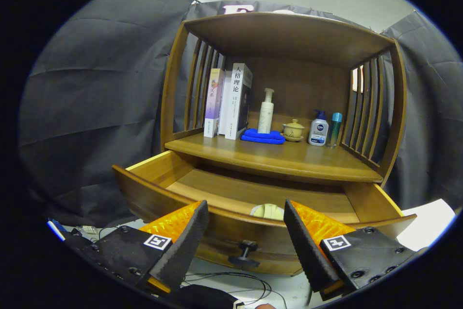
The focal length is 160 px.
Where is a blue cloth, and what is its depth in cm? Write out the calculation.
Pixel: (262, 136)
Opposite edges: (242, 134), (285, 138)
Size in pixels = √((285 − 242)² + (138 − 134)²) = 43 px
True size ≈ 13.5 cm
Depth = focal length × true size / size in pixels = 160 × 13.5 / 43 = 50.2 cm
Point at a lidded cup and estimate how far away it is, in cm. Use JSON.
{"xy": [293, 130], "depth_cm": 53.1}
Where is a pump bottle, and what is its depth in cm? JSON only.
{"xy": [266, 112], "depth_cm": 53.4}
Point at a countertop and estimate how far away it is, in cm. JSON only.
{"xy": [276, 156], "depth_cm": 36.7}
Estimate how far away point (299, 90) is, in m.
0.59
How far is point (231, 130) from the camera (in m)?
0.48
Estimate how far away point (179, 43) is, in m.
0.30
